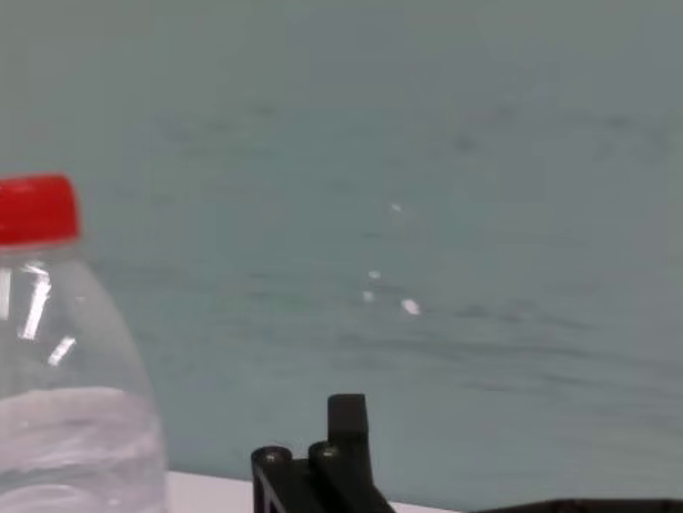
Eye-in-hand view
- How far is the spot at (438, 332) from me, looking through this camera?
- 520 millimetres
- Depth-wise, which is further back, the spot at (654, 269) or the bottle seen at (62, 435)?
- The spot at (654, 269)
- Estimate the distance between the camera and the spot at (93, 465).
- 256 millimetres
- Please tell me whether the spot at (572, 103) or the spot at (294, 194) is farther from the camera.
- The spot at (294, 194)
- Between the bottle seen at (62, 435) and the spot at (580, 206), how far is it?
- 309 millimetres
- distance camera the spot at (298, 224)
- 540 millimetres
